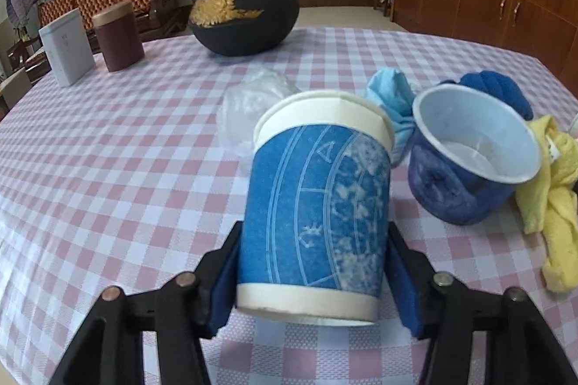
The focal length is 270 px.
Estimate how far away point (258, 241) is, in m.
0.09
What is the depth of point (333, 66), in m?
0.29
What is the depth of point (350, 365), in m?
0.09
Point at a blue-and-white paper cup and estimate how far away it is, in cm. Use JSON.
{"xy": [316, 209], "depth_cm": 8.3}
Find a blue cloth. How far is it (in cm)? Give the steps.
Pixel: (389, 90)
Opposite edges: (379, 69), (407, 141)
Size in pixels = √((407 − 379)² + (141 − 69)²) = 77 px
Physical size ≈ 5.4 cm
Distance = focal length × physical size ÷ size in pixels = 270 × 5.4 ÷ 77 = 18.9 cm
